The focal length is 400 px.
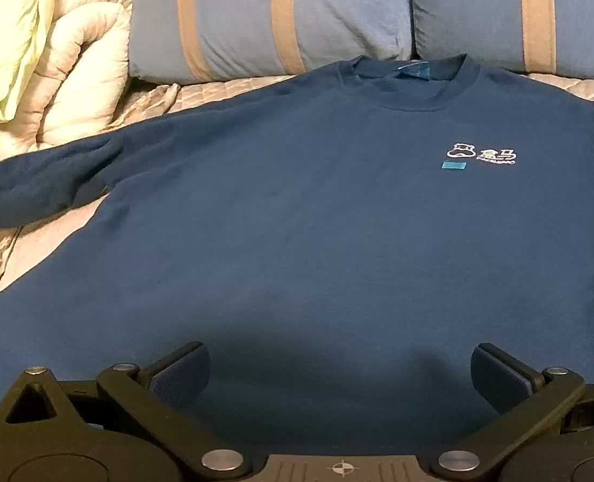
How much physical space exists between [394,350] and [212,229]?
0.566 ft

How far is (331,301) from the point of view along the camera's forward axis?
226mm

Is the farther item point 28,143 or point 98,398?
point 28,143

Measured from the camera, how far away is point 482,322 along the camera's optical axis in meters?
0.19

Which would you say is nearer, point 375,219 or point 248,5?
point 375,219

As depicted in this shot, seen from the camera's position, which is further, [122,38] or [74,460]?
[122,38]

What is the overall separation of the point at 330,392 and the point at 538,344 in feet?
0.34

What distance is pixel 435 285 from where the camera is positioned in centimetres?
21.7

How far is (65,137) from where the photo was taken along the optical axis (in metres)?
0.67

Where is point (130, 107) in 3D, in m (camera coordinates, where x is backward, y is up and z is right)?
(-0.746, 0.268, -0.339)

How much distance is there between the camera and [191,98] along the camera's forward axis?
0.68 metres

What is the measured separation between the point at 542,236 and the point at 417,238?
0.08 m

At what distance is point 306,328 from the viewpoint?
215mm

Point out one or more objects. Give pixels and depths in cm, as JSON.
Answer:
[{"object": "small white logo", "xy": [484, 155], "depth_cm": 30.3}, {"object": "blue sweatshirt", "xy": [325, 218], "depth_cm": 28.8}]

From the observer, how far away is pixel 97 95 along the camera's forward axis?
67.9 centimetres

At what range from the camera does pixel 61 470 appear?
50mm

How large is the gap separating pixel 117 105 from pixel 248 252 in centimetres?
65.5

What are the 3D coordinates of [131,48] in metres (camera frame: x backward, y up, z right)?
(-0.684, 0.370, -0.328)
